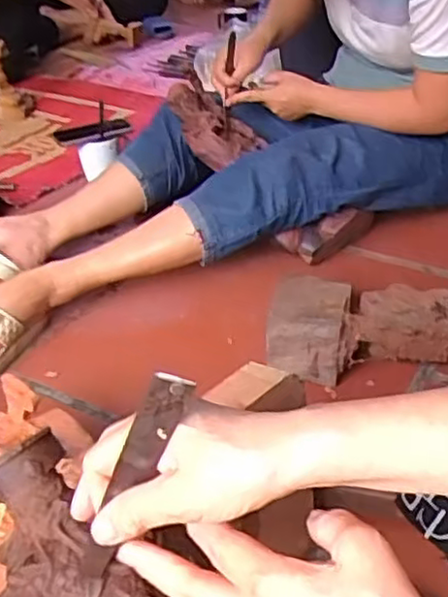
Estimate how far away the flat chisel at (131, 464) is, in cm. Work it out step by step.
Edge pixels: (177, 377), (85, 577)
Physical size: about 11.3 cm
Apparent size = sqrt((177 - 85)^2 + (577 - 377)^2) = 220 px
Focal length: about 680 px
Distance = focal length * physical size / apparent size = 680 * 11.3 / 220 = 34.9 cm
